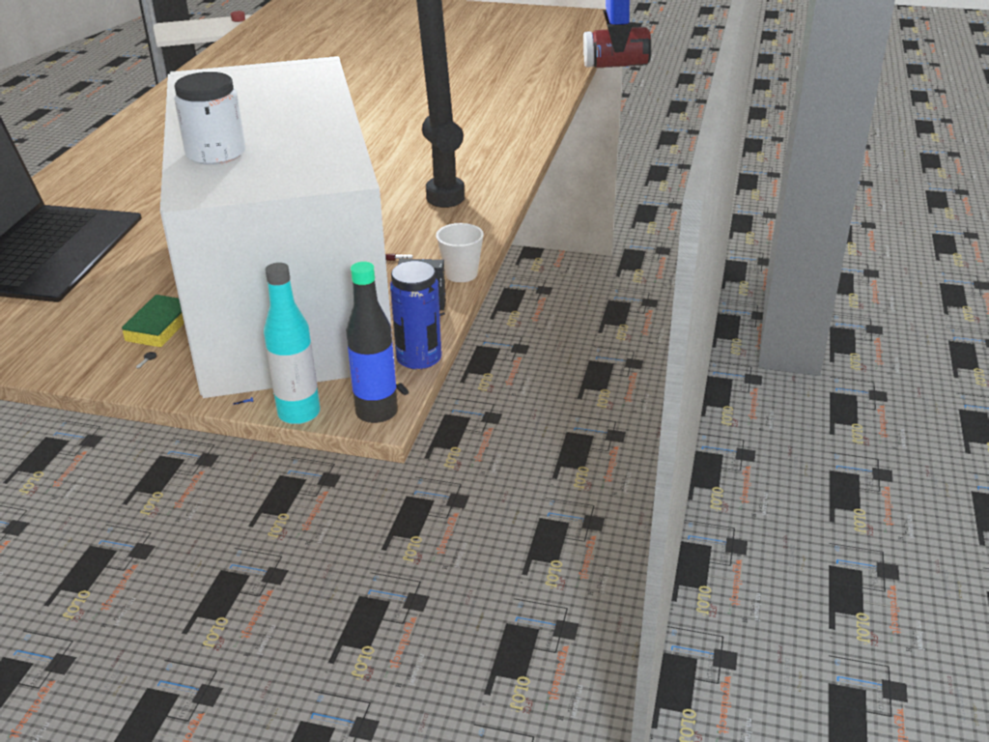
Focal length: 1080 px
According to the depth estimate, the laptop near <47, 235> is 6.3 feet from the camera.
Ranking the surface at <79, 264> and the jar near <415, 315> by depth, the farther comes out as the surface at <79, 264>.
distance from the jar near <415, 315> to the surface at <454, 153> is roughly 1.8 feet
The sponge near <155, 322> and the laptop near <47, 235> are 1.4 feet apart.
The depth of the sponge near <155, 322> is 5.4 feet.
